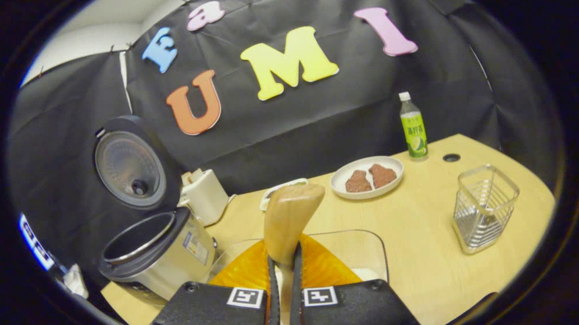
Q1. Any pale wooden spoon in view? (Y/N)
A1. Y.

